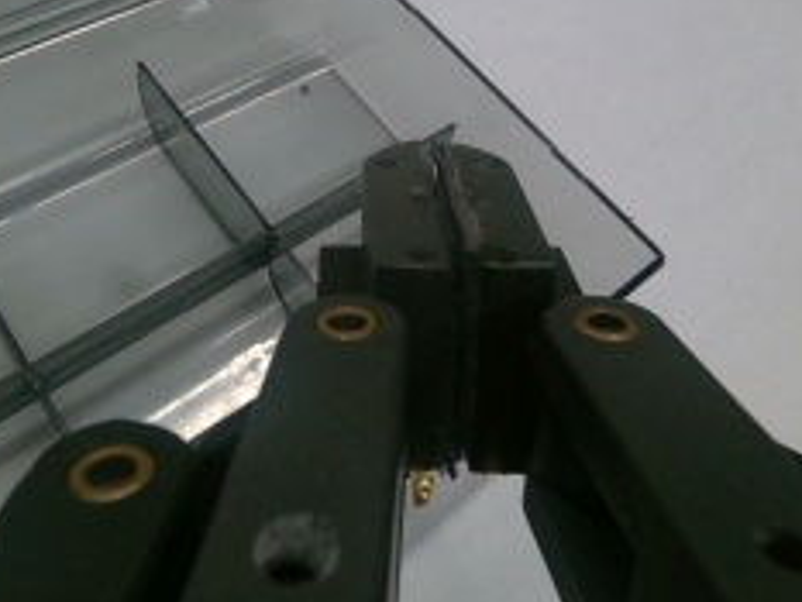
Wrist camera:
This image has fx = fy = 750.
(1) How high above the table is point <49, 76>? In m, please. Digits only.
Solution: 0.031
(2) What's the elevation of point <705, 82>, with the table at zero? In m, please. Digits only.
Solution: 0.000
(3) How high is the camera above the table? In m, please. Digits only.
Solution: 0.178
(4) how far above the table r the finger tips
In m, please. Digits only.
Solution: 0.085
